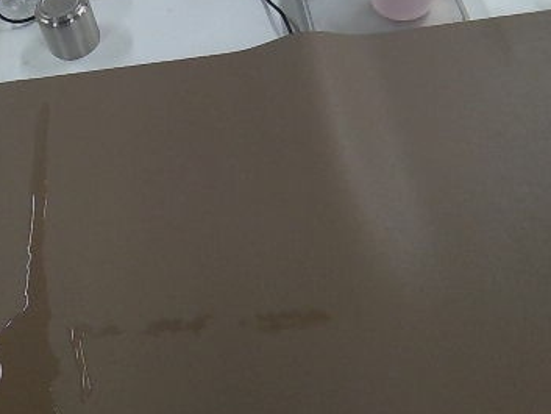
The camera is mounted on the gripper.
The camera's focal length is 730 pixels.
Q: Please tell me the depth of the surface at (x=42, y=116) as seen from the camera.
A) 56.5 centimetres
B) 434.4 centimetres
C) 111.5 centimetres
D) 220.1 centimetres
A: A)
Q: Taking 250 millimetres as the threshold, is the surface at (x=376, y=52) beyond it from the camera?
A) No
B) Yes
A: B)
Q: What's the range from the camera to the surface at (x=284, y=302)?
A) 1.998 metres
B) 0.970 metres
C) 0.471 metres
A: C)
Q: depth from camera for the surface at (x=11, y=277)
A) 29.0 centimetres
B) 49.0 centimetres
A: B)
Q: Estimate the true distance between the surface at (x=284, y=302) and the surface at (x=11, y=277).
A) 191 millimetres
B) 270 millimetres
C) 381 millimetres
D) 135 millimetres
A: A)
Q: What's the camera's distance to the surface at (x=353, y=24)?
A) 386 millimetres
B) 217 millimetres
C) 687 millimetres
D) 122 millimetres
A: C)
